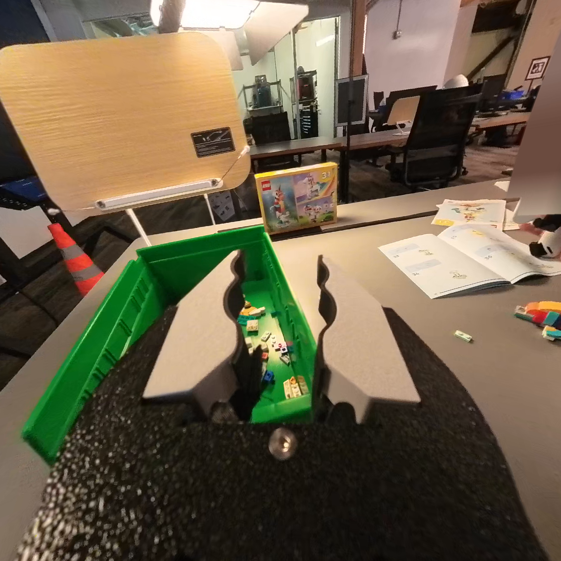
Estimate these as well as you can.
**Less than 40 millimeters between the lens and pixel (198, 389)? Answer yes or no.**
no

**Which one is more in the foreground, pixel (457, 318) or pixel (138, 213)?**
Pixel (457, 318) is closer.

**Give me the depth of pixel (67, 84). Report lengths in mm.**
Pixel (67, 84) sits about 357 millimeters away.

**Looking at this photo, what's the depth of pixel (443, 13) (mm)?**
4733 millimeters from the camera.

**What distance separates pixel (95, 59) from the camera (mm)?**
Roughly 357 millimeters.

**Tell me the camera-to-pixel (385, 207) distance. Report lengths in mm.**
Depth: 675 millimeters.

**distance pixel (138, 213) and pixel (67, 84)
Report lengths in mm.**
3707 millimeters

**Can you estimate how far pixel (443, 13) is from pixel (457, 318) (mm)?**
Estimated: 7616 millimeters.

